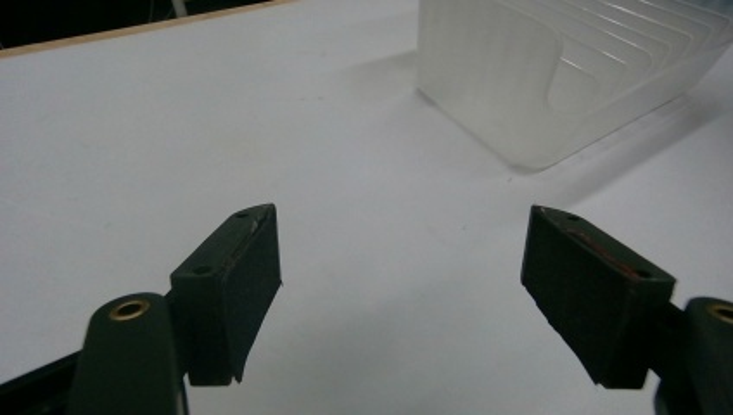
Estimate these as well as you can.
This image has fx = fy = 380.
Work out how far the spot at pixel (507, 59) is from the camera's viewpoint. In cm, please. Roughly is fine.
21cm, roughly.

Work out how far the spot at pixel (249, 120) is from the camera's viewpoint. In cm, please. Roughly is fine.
27cm, roughly.

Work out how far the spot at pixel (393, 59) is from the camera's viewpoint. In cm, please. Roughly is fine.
34cm, roughly.

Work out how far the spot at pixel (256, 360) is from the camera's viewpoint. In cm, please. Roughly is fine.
17cm, roughly.

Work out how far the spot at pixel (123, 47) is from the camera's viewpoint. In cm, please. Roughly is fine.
34cm, roughly.

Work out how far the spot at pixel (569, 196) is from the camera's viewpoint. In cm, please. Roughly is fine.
24cm, roughly.

